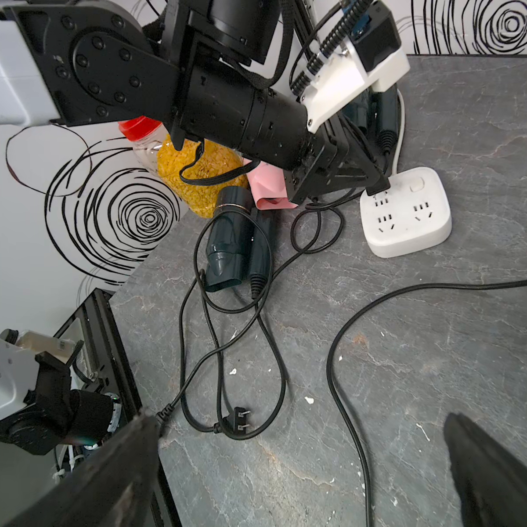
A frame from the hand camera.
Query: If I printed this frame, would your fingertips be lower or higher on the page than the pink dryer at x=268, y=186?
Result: The fingertips are lower in the frame.
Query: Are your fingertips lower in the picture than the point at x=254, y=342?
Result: Yes.
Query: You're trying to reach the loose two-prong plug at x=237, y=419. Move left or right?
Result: Left for the loose two-prong plug at x=237, y=419.
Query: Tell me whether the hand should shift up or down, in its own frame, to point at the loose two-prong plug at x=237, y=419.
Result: Go down.
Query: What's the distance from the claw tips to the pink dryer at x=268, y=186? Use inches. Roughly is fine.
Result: About 16 in.
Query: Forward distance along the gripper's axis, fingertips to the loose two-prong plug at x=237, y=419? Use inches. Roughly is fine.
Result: 6 in from the fingertips.
